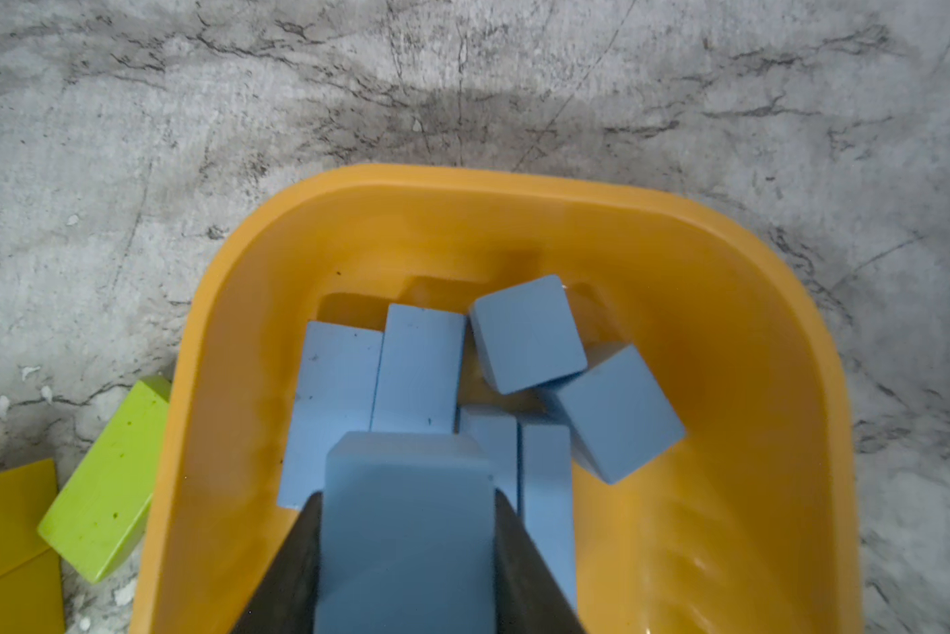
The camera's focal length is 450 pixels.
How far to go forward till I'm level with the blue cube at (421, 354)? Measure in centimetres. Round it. 7
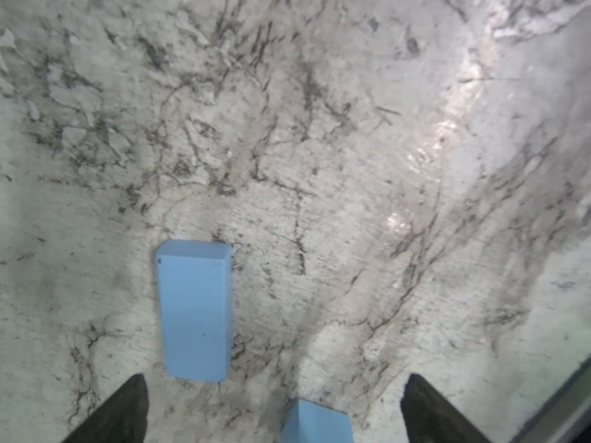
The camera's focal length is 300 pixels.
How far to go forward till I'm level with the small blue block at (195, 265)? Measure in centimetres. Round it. 3
